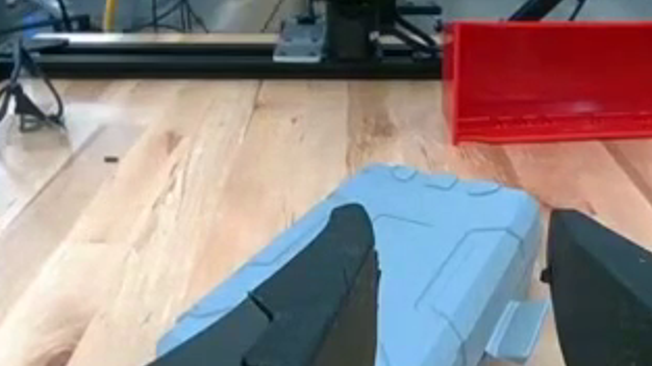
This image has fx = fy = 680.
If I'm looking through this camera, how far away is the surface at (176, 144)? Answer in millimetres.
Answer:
588 millimetres.
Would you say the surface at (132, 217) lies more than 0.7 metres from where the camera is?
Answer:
No.
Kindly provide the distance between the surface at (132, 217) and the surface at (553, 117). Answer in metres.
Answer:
0.364 metres.
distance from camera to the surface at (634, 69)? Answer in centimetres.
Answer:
58.2 centimetres.
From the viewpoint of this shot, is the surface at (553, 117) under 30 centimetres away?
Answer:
No.
